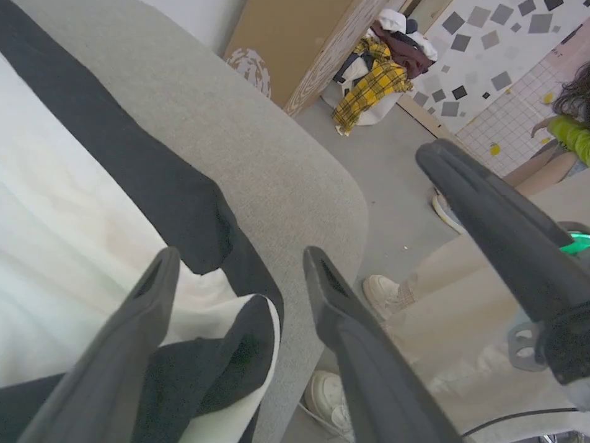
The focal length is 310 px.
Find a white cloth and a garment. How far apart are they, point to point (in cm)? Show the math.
White cloth: at (416, 35), depth ≈ 111.4 cm
Garment: at (385, 80), depth ≈ 108.9 cm
Difference in the image plane ≈ 22.8 cm
Depth difference = 111.4 - 108.9 = 2.5 cm
Total distance = sqrt(difference in the image plane^2 + depth difference^2) = sqrt(22.8^2 + 2.5^2) = 22.9 cm
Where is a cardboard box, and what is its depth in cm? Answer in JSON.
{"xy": [297, 34], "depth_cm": 83.6}
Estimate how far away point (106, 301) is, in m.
0.16
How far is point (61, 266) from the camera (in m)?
0.16
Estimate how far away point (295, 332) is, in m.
0.23
